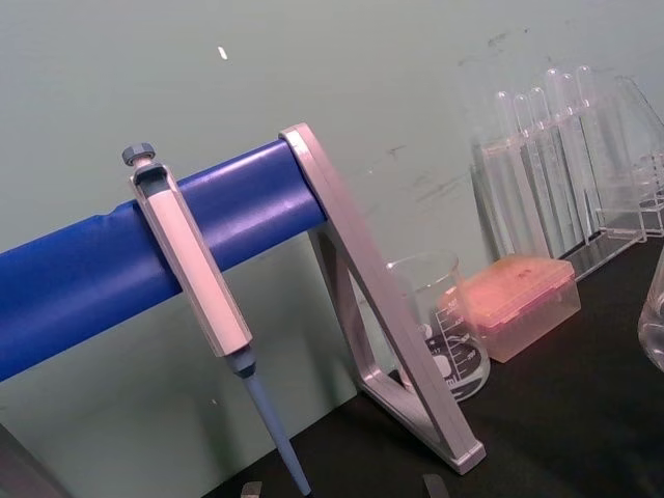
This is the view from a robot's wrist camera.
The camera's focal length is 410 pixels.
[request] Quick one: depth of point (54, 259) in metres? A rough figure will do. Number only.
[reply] 0.23
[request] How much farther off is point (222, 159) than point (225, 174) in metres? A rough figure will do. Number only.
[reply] 0.14
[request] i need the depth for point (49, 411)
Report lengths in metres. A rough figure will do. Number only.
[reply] 0.37
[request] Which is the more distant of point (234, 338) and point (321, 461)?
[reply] point (321, 461)
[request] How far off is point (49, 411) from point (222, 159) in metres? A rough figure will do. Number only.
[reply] 0.28
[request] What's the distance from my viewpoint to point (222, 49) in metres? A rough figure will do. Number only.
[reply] 0.40
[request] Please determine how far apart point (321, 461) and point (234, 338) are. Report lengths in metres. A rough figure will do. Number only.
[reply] 0.23
